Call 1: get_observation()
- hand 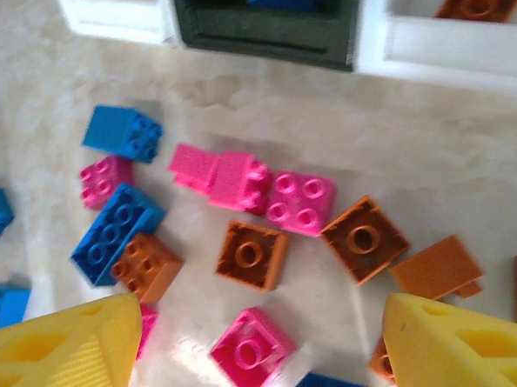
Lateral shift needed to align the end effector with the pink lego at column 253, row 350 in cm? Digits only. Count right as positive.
-0.4
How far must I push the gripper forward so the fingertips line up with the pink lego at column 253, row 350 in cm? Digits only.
5.1
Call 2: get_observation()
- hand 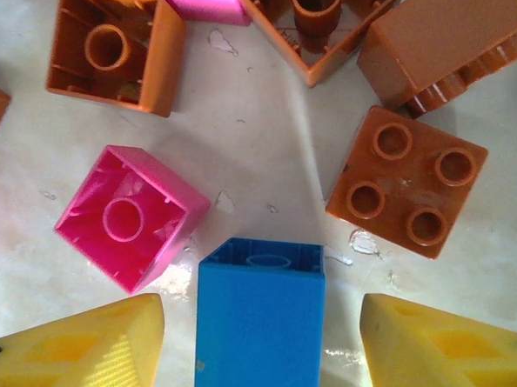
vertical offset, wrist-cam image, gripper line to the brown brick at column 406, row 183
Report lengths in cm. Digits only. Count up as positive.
+3.4
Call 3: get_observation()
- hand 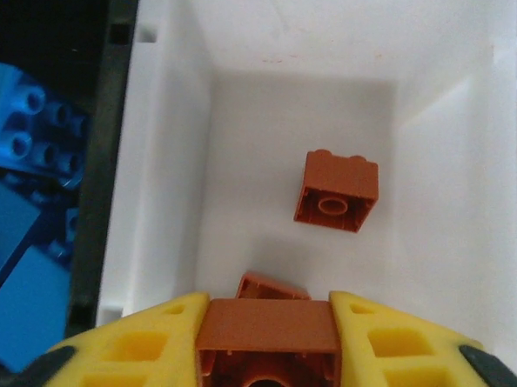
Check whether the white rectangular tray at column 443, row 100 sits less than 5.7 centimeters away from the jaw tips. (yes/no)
no
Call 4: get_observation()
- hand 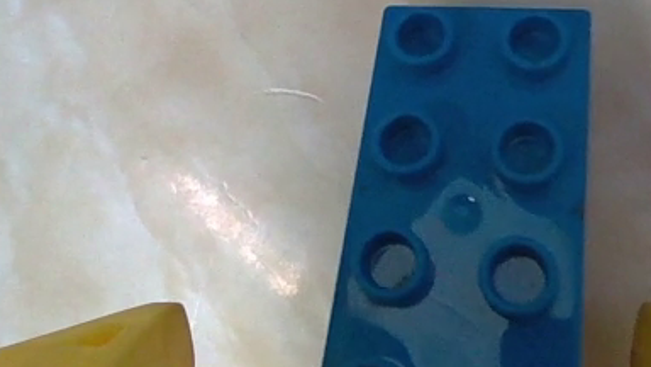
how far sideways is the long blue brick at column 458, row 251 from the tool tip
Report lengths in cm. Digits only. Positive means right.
+0.6
